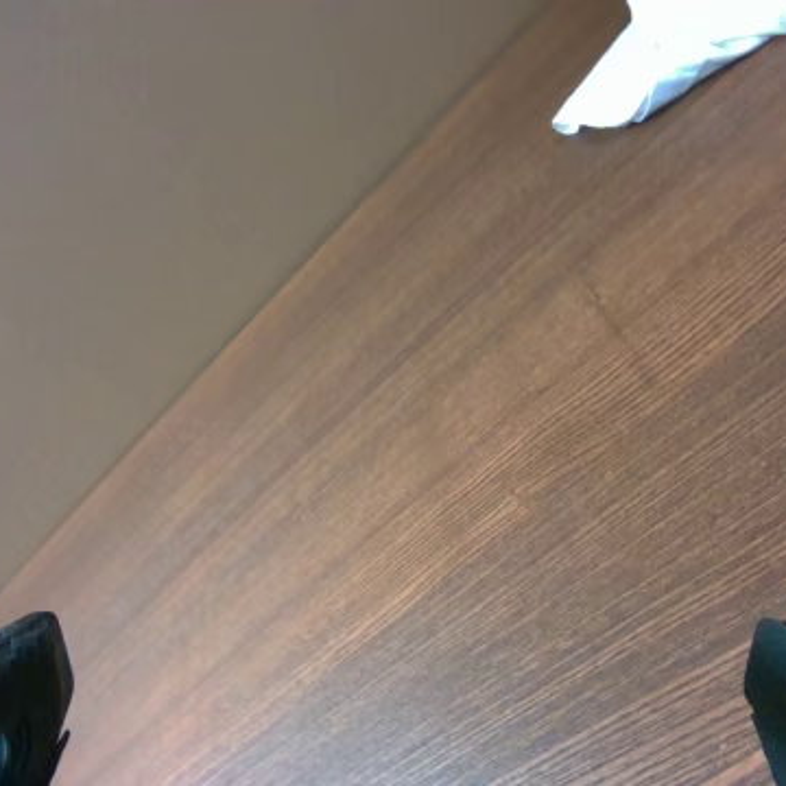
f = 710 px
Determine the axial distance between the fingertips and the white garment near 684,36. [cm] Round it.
around 35 centimeters
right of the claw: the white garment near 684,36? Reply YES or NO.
YES
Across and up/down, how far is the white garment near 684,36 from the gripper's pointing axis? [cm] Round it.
right: 14 centimeters, up: 9 centimeters
